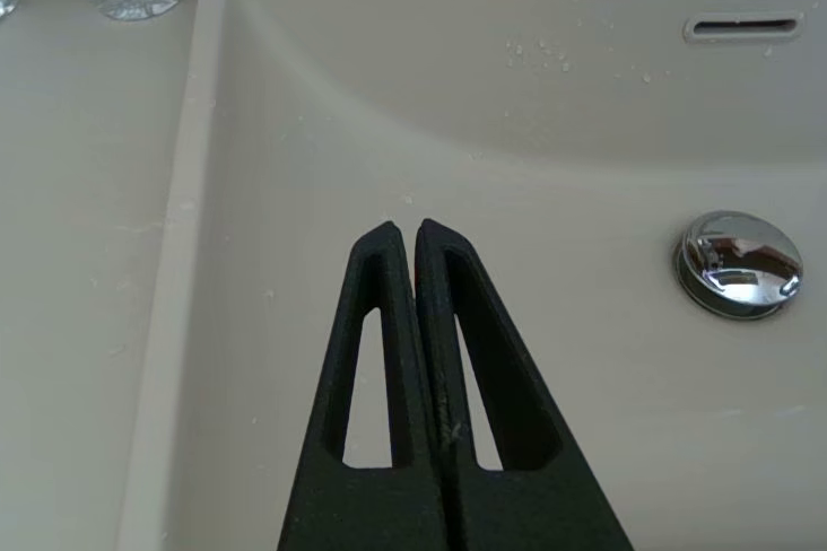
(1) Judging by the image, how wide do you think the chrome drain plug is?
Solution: 0.071 m, roughly.
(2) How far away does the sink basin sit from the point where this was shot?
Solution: It's about 0.375 m away.
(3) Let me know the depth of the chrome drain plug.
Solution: 0.423 m.
